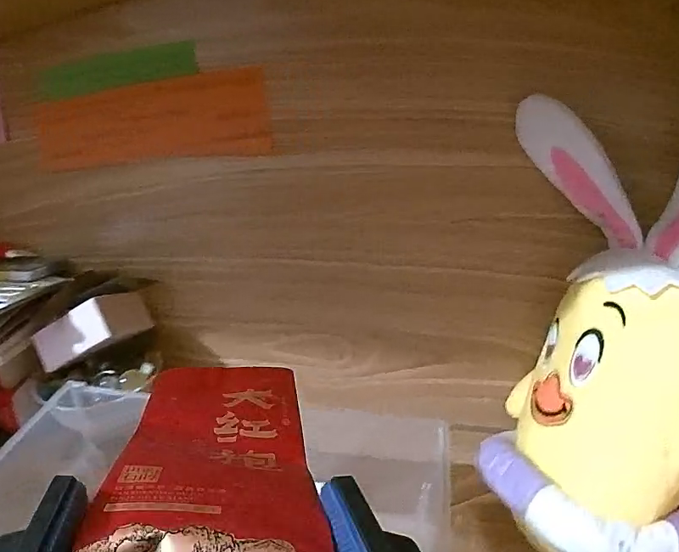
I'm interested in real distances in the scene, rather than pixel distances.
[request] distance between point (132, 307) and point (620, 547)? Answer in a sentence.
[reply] Point (620, 547) lies at a distance from point (132, 307) of about 380 millimeters.
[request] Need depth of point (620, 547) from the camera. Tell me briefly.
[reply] Measured from the camera, point (620, 547) is 200 millimeters away.
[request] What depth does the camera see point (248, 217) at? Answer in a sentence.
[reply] The distance from the camera to point (248, 217) comes out to 382 millimeters.
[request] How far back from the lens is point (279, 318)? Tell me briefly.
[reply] Point (279, 318) has a depth from the camera of 406 millimeters.
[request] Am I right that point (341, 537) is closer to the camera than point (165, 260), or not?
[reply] yes
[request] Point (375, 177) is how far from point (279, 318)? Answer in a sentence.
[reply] Measured in 3D, the distance from point (279, 318) to point (375, 177) is 134 millimeters.
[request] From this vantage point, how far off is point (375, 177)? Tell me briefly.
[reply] The depth at point (375, 177) is 356 millimeters.
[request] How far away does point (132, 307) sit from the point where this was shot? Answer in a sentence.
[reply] The estimated depth of point (132, 307) from the camera is 401 millimeters.
